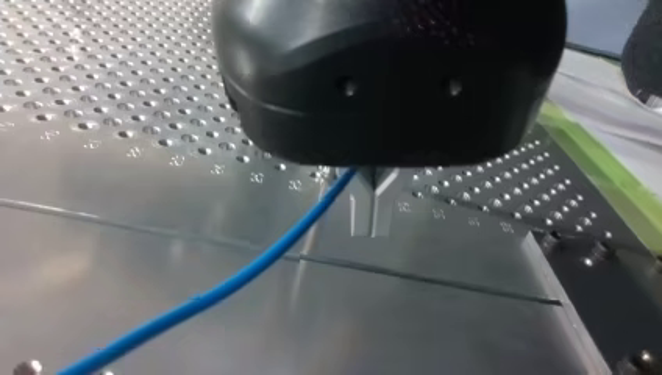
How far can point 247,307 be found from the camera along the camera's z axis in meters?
0.17

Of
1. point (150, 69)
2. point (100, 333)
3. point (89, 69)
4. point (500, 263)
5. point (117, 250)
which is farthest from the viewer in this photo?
point (150, 69)

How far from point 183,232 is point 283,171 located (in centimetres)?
7.4

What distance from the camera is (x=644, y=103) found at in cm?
77.4

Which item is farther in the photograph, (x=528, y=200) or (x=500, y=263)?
(x=528, y=200)

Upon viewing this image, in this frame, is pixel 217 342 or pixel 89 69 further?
pixel 89 69

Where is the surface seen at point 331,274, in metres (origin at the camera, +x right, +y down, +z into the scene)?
(-0.002, 0.030, 0.197)

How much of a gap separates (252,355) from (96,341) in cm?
4.8

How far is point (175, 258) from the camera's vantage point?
0.18 m

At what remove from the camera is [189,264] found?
18.1 centimetres

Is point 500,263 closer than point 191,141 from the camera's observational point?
Yes

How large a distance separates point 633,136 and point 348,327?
0.42 m

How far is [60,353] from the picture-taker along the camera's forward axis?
0.458 feet

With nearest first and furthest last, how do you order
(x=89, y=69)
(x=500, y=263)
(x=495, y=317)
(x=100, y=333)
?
(x=100, y=333) → (x=495, y=317) → (x=500, y=263) → (x=89, y=69)

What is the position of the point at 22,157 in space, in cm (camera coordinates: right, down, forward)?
(-13.8, -2.0, 21.0)

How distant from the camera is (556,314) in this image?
8.37 inches

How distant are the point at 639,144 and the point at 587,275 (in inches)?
11.42

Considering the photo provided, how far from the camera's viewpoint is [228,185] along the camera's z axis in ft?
0.76

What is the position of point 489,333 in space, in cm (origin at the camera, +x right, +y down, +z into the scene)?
(6.2, 5.3, 19.2)

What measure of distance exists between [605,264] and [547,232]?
0.111 feet

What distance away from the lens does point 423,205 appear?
0.26m

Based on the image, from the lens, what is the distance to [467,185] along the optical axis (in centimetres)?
29.4

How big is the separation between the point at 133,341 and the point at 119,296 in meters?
0.02
